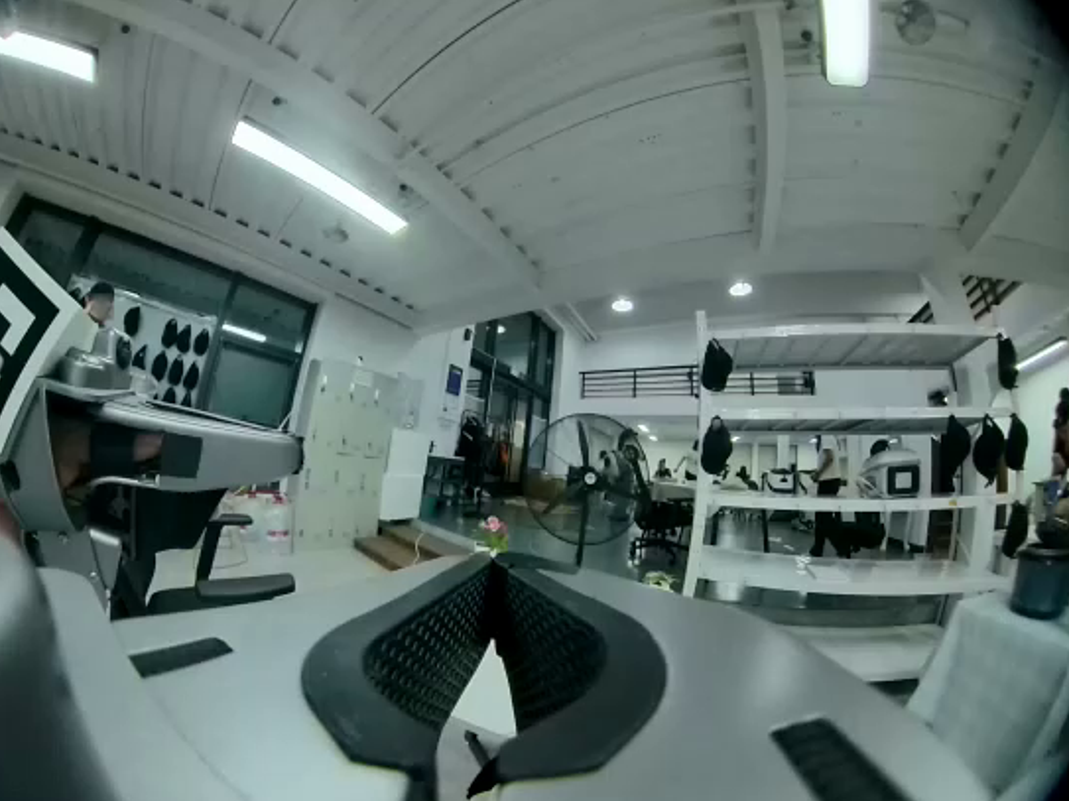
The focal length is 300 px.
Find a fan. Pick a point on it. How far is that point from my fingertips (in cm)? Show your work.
Where the fingertips would meet: pixel (475, 549), depth ≈ 10.7 cm
Fan: pixel (581, 457), depth ≈ 170.2 cm
Ahead = object depth - fingertip depth = 170.2 - 10.7 = 159.5 cm
Right of the fingertips ≈ 52.6 cm
Down from the fingertips ≈ 23.2 cm
Total distance = √(ahead² + right² + down²) = √(159.5² + 52.6² + 23.2²) = 169.5 cm
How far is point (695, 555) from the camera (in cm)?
118.5
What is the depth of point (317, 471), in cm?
249.1
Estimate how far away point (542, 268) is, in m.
2.670
